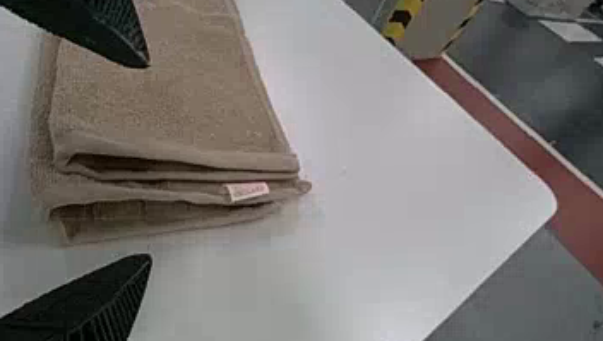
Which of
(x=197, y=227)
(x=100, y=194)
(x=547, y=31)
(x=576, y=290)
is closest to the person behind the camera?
(x=100, y=194)

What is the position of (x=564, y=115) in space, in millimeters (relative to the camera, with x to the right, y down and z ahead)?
(2203, -460, 3104)

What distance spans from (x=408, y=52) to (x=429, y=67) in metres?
0.264

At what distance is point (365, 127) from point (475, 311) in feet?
4.127

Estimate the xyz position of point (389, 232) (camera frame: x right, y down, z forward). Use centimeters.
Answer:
(7.2, 5.0, 30.6)

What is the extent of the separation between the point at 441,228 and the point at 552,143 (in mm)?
2840

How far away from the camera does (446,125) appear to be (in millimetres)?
460

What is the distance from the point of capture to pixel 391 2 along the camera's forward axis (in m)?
2.241

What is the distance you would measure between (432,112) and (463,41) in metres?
3.468

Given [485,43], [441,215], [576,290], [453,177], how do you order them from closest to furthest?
[441,215] < [453,177] < [576,290] < [485,43]

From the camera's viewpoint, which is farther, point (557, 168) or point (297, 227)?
point (557, 168)

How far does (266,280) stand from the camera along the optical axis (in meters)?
0.237

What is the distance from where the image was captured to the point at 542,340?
1396 mm

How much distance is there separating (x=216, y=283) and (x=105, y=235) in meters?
0.071

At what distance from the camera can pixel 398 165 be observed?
37.0 cm

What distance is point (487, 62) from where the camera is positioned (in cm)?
330.1

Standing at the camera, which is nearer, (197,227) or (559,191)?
(197,227)

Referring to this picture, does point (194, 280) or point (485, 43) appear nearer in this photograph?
point (194, 280)

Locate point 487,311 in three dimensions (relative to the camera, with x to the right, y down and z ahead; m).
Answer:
(0.687, 0.519, 1.390)

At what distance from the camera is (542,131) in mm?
2704

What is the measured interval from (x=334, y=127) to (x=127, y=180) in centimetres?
20.5

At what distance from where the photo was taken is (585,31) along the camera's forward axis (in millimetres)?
6256

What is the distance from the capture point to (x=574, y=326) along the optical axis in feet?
4.955
